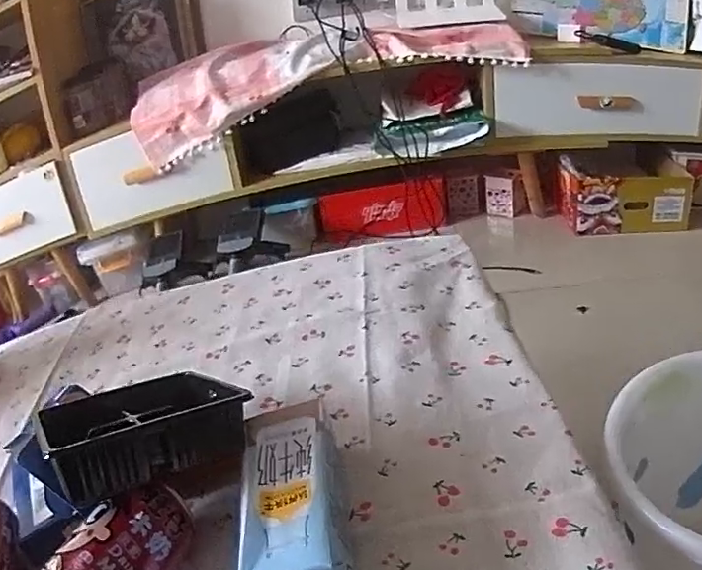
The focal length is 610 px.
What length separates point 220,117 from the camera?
1228mm

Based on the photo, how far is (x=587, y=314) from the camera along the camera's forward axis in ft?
3.27

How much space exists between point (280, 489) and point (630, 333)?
31.89 inches

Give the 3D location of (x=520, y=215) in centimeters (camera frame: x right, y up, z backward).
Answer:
(38.6, 17.2, -140.2)

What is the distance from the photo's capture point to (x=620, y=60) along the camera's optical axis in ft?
3.81

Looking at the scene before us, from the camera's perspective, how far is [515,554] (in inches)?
10.31

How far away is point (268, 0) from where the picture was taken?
140.1 cm

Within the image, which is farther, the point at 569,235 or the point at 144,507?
the point at 569,235

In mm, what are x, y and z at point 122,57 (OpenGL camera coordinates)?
(-611, 613, -1431)

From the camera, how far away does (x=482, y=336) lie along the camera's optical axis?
0.43 m

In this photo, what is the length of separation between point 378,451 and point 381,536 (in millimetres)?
62

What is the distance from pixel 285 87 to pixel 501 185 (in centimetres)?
54.4

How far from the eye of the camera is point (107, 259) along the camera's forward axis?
1434 mm

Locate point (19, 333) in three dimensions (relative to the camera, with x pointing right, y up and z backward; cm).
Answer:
(-90.6, -5.5, -148.6)

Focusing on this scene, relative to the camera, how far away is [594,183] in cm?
121.7

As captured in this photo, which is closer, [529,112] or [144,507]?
[144,507]

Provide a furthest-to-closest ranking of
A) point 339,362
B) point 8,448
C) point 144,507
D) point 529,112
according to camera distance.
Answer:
point 529,112
point 339,362
point 8,448
point 144,507

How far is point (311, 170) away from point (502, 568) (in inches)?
44.92

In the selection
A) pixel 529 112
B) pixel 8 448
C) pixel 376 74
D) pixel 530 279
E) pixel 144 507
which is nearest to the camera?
pixel 144 507

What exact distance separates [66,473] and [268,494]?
102 mm

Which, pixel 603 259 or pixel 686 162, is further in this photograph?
pixel 686 162

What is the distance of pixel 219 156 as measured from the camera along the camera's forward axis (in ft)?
4.24

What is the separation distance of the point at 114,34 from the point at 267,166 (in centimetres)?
59.6
